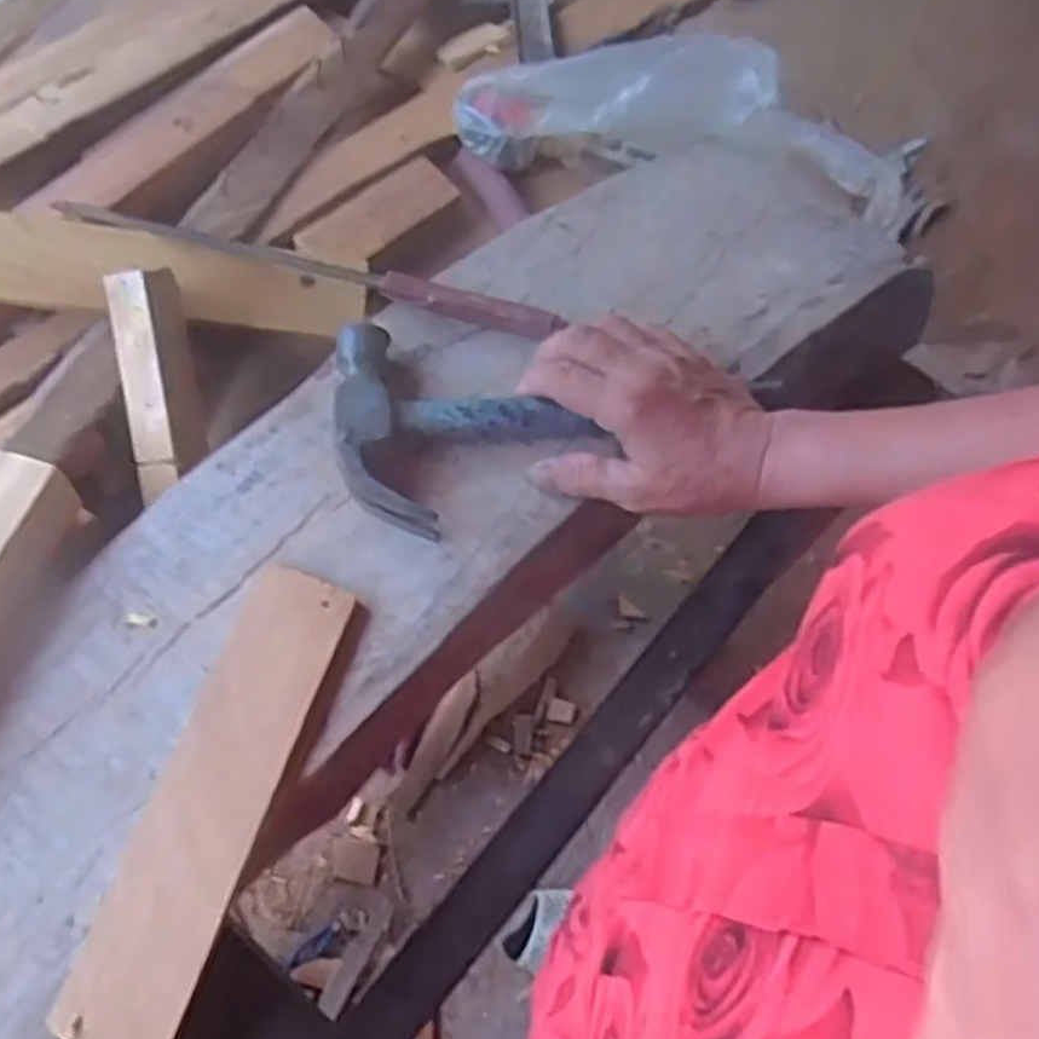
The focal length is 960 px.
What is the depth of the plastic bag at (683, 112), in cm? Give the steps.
Edge pixels: (454, 109), (923, 201)
True span ≈ 30.8 cm
Span in the image = √((923 - 454)² + (201 - 109)²) = 478 px
Depth = focal length × true span / span in the image = 960 × 30.8 / 478 = 61.9 cm
